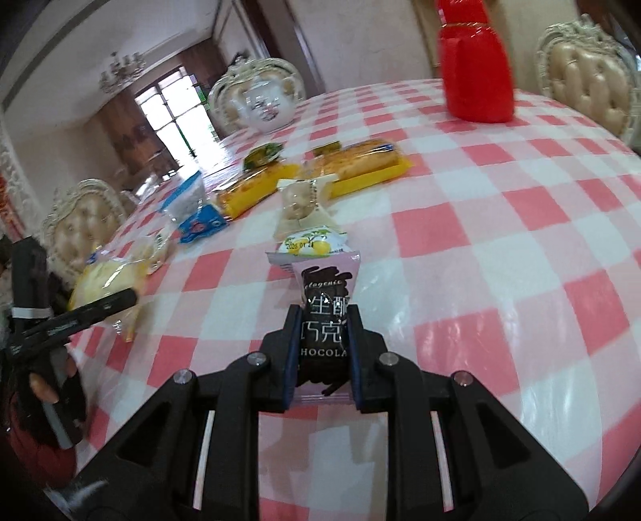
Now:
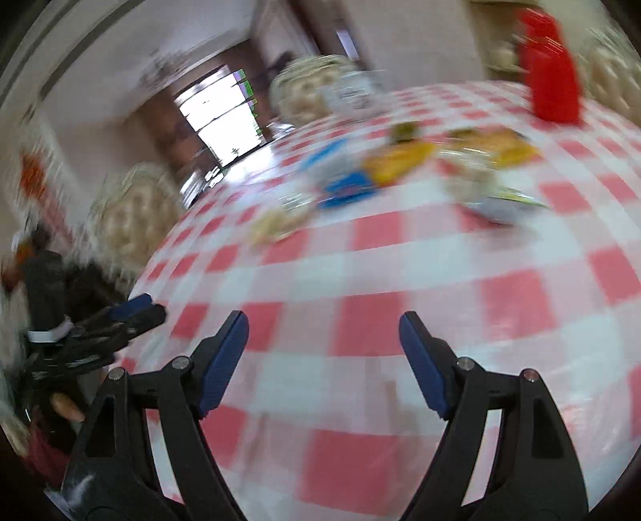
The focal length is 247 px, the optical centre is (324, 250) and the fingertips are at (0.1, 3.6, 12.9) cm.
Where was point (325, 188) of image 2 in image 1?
[181, 225]
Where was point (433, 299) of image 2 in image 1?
[210, 352]
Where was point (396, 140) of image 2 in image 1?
[253, 166]
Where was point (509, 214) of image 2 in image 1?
[290, 265]
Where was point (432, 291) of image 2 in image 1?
[212, 343]
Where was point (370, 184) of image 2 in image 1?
[220, 218]
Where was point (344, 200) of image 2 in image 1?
[196, 236]
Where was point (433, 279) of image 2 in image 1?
[216, 331]
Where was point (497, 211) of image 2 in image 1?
[283, 260]
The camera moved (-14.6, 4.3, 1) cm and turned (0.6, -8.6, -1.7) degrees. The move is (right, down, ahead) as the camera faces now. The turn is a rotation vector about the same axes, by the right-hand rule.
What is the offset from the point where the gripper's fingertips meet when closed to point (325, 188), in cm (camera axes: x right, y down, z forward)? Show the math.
In image 1: (181, 225)
Lens distortion: too large to triangulate
Depth by eye ≈ 29.0 cm
Right of the camera = (x − centre x) × depth / focal length = (325 − 324) × 29.0 / 247 = 0.1 cm
Down from the camera = (y − centre y) × depth / focal length = (188 − 250) × 29.0 / 247 = -7.3 cm
Offset = (right, down, depth) − fingertips = (0.1, -7.3, 29.0) − (0.1, 3.6, 12.9) = (0.0, -10.9, 16.1) cm
Would closing now pinch that exact spot? no
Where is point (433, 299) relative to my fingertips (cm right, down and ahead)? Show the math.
In image 1: (210, 352)
Lens distortion: too large to triangulate
Depth by eye ≈ 16.7 cm
Right of the camera ≈ 8.1 cm
Down from the camera ≈ 3.7 cm
Offset = (right, down, depth) − fingertips = (8.1, 3.7, 16.7) − (0.1, 3.6, 12.9) = (8.0, 0.1, 3.8) cm
Would closing now pinch that exact spot? no
